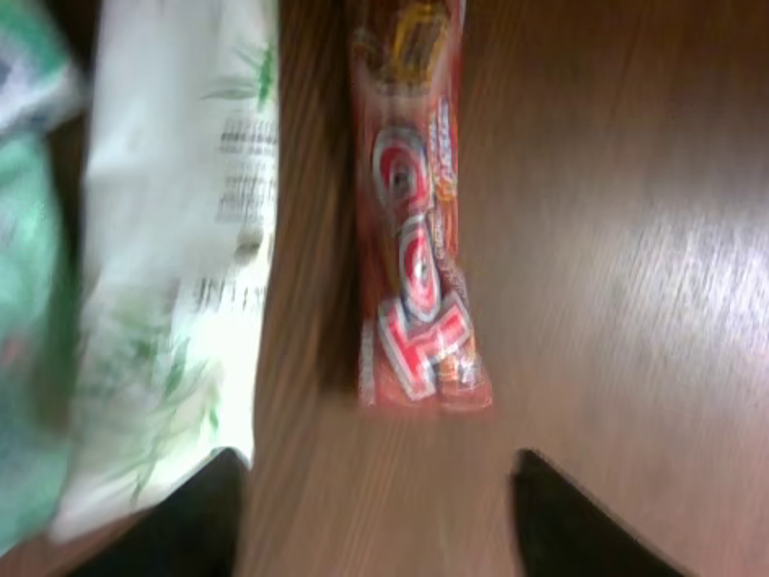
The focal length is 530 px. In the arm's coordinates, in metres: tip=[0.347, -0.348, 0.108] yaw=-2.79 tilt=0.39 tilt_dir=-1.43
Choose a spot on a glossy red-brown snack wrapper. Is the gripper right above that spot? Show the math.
Glossy red-brown snack wrapper: at (421, 374)
Going straight down, the gripper lands at: (351, 357)
Gap right in the image: about 0.022 m
Gap up in the image: about -0.001 m
Image right, in the arm's axes = (cos(yaw), sin(yaw)) = (cos(-2.79), sin(-2.79)) = (-0.939, -0.344)
Image up, in the arm's axes = (-sin(yaw), cos(yaw)) = (0.344, -0.939)
Move = gap right * image right + gap up * image up = 0.022 * (-0.939, -0.344) + (-0.001) * (0.344, -0.939) = (-0.021, -0.007) m
Target = tip + move = (0.347, -0.348) + (-0.021, -0.007) = (0.326, -0.355) m
Length of the move = sqrt((-0.021)^2 + (-0.007)^2) = 0.022 m
Lined up (within 0.02 m)? 0.022 >= 0.02, so no
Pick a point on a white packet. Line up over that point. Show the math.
White packet: at (181, 163)
Going straight down, the gripper lands at: (351, 357)
Gap right in the image: about -0.054 m
Gap up in the image: about 0.068 m
Image right, in the arm's axes = (cos(yaw), sin(yaw)) = (cos(-2.79), sin(-2.79)) = (-0.939, -0.344)
Image up, in the arm's axes = (-sin(yaw), cos(yaw)) = (0.344, -0.939)
Move = gap right * image right + gap up * image up = -0.054 * (-0.939, -0.344) + 0.068 * (0.344, -0.939) = (0.074, -0.045) m
Target = tip + move = (0.347, -0.348) + (0.074, -0.045) = (0.421, -0.393) m
Length of the move = sqrt(0.074^2 + (-0.045)^2) = 0.087 m
Lined up before moving (within 0.02 m)? 0.087 >= 0.02, so no
